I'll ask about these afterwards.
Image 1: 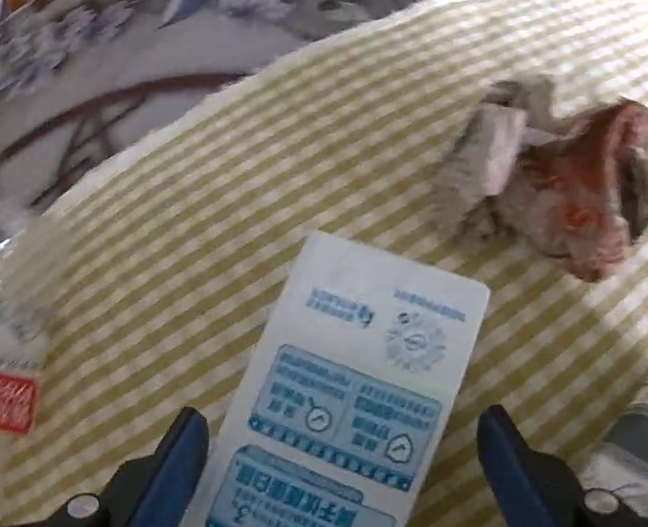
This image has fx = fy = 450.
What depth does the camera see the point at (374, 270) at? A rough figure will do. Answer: 113 mm
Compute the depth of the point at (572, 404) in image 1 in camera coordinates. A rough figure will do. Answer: 127 mm
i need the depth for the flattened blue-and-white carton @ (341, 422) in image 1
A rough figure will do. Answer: 101 mm
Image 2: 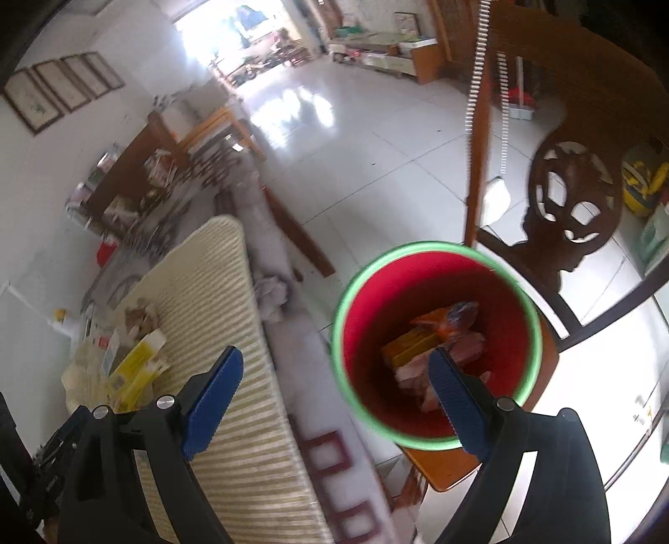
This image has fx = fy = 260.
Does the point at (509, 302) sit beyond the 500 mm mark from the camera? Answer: no
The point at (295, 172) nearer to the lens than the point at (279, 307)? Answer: no
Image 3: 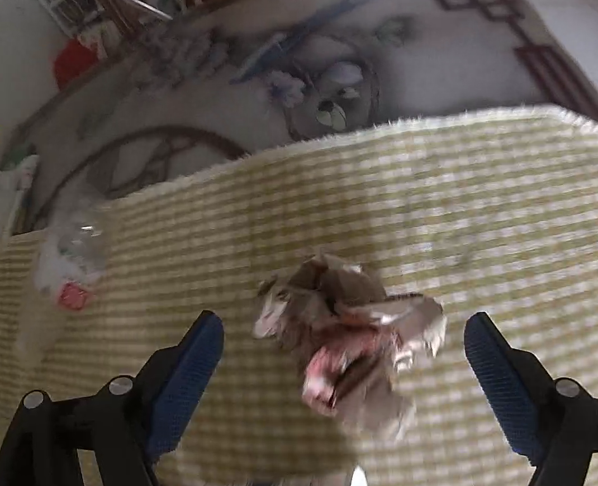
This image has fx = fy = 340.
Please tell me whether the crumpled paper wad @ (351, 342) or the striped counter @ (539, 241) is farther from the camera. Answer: the striped counter
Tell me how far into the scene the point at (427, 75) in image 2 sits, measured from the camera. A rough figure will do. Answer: 1616 mm
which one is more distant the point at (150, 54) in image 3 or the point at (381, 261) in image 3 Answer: the point at (150, 54) in image 3
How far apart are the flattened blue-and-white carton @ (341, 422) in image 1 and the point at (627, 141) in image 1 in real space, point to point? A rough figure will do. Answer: 112 mm
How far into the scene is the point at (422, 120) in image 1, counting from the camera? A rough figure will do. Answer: 179 mm
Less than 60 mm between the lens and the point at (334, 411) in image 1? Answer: no
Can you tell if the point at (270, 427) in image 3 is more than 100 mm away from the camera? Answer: yes
